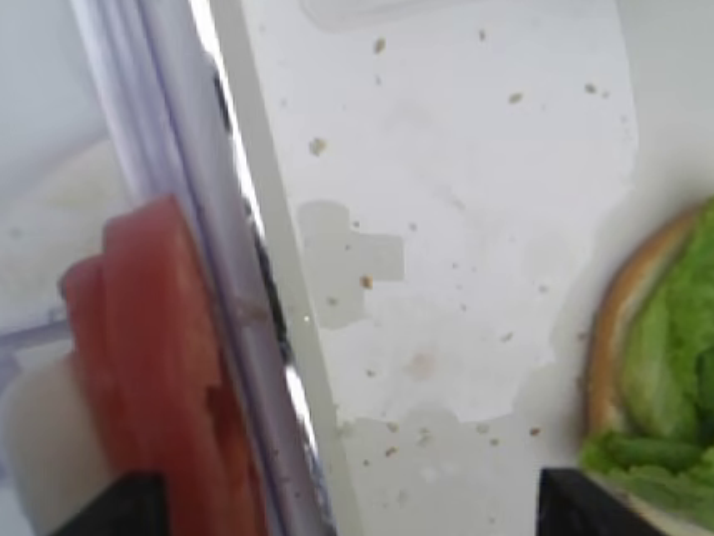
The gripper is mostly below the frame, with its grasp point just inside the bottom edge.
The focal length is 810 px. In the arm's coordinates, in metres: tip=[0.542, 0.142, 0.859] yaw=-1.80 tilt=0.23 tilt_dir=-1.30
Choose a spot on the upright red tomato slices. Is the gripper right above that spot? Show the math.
Upright red tomato slices: pixel (172, 465)
Where the gripper would land: (283, 375)
Offset right in the image: about -0.026 m
Offset up in the image: about 0.007 m (measured parallel to the ground, though from here the point appears below the landing spot)
Image right, in the arm's axes = (cos(yaw), sin(yaw)) = (cos(-1.80), sin(-1.80)) = (-0.227, -0.974)
Image up, in the arm's axes = (-sin(yaw), cos(yaw)) = (0.974, -0.227)
Move = offset right * image right + offset up * image up = -0.026 * (-0.227, -0.974) + 0.007 * (0.974, -0.227) = (0.013, 0.024) m
Goal = tip + move = (0.542, 0.142) + (0.013, 0.024) = (0.555, 0.166) m
Length of the move = sqrt(0.013^2 + 0.024^2) = 0.027 m
Lined up (within 0.02 m)? 0.027 >= 0.02, so no
